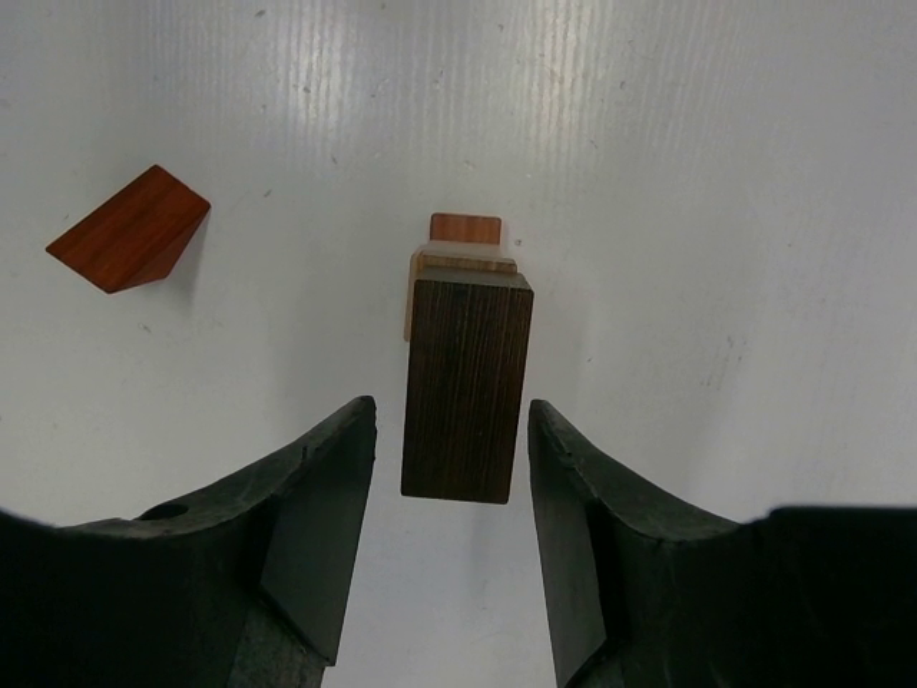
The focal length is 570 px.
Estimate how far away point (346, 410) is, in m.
0.13
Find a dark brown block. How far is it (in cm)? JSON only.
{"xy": [473, 316], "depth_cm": 14.0}
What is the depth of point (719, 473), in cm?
28.1
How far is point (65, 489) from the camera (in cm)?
28.9
